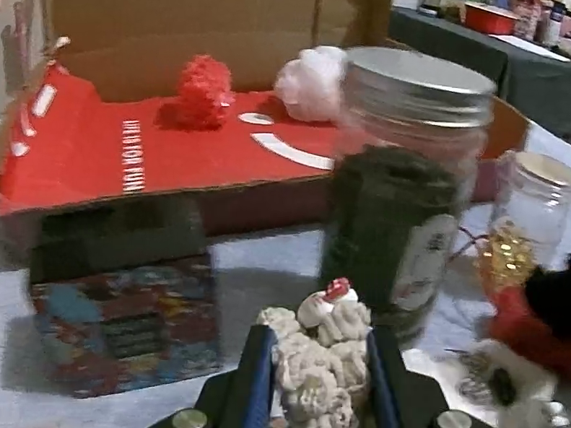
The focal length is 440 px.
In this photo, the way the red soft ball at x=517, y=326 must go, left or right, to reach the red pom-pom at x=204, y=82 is left.
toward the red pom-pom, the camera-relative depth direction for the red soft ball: farther
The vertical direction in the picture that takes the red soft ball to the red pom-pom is up.
